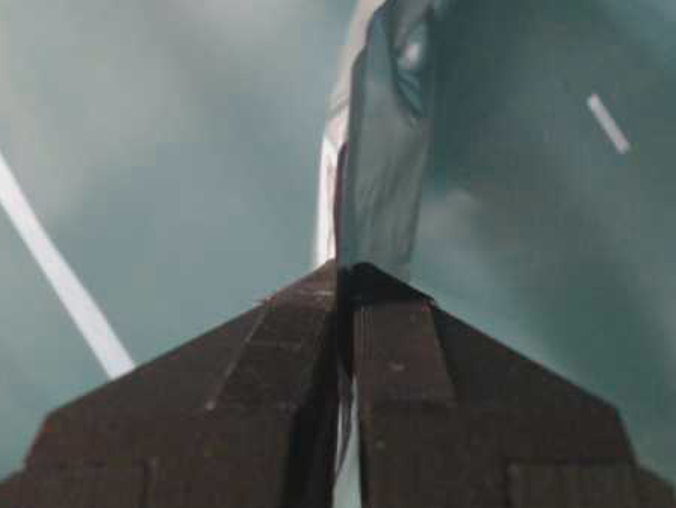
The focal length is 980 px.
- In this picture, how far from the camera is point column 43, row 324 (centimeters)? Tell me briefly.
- The z-distance from the camera to point column 43, row 324 is 40.9 cm.
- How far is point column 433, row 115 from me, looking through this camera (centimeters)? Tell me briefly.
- The distance from the camera to point column 433, row 115 is 30.5 cm.
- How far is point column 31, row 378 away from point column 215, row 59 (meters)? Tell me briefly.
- Measured in 3D, the distance from point column 31, row 378 to point column 215, row 59 is 0.167 m.
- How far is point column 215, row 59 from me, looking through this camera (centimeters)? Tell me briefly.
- From where the picture was taken, point column 215, row 59 is about 34.1 cm away.
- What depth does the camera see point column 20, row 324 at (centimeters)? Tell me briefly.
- Seen from the camera, point column 20, row 324 lies at a depth of 41.5 cm.
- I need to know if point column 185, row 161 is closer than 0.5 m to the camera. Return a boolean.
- true
